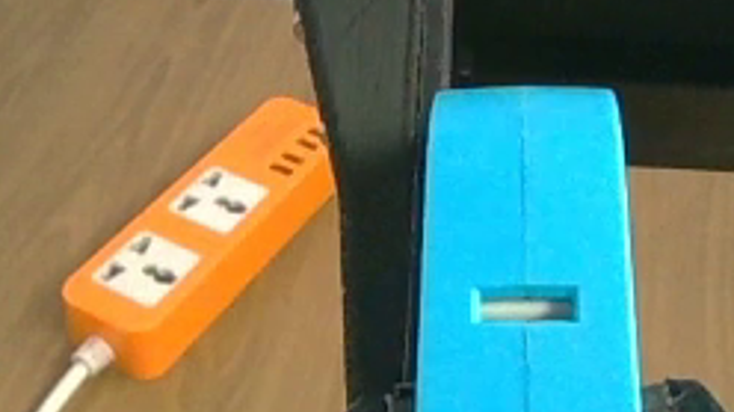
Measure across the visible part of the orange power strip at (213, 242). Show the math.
Real span ≈ 5.6 cm
Edge pixels: (164, 193), (249, 279)
Span in pixels = √((249 − 164)² + (279 − 193)²) = 121 px
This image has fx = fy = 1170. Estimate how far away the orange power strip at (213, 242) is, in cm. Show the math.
Distance from the camera = focal length × real span / span in pixels = 1170 × 5.6 / 121 = 54.1 cm
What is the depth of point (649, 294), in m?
0.560
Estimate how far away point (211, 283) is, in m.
0.511
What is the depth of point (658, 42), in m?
0.169
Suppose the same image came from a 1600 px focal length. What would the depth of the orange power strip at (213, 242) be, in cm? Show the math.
Distance from the camera = focal length × real span / span in pixels = 1600 × 5.6 / 121 = 74.0 cm
